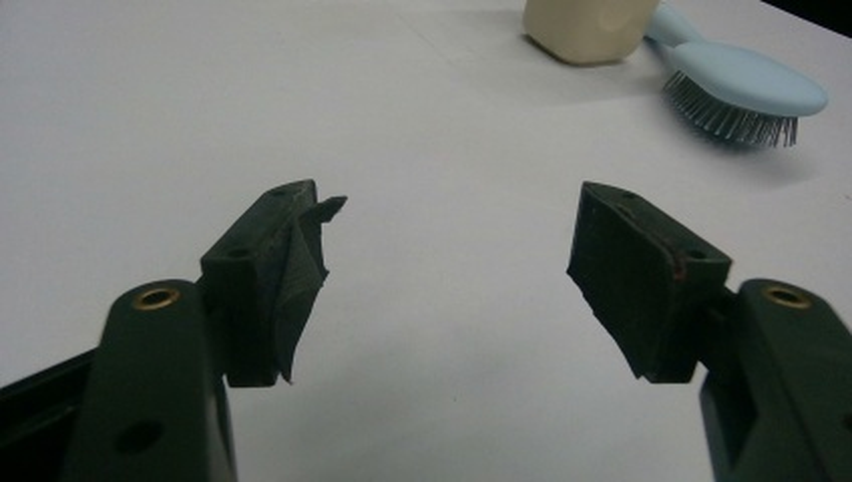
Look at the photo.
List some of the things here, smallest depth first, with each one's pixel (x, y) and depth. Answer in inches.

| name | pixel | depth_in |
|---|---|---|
| light blue hairbrush | [736, 95] | 10.2 |
| beige plastic container | [573, 31] | 12.8 |

